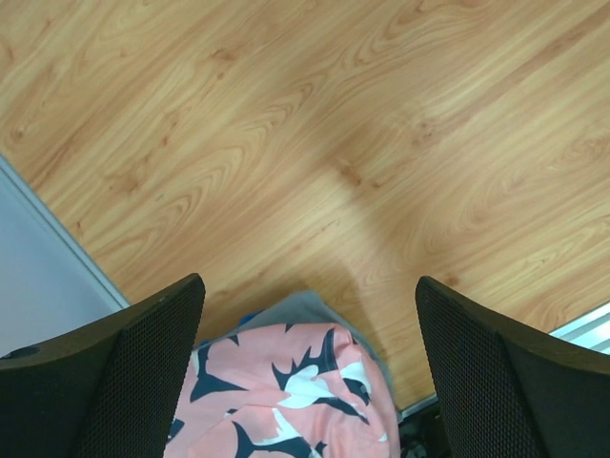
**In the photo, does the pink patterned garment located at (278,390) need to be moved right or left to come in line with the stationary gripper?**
right

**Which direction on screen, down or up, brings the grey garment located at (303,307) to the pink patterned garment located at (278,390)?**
down

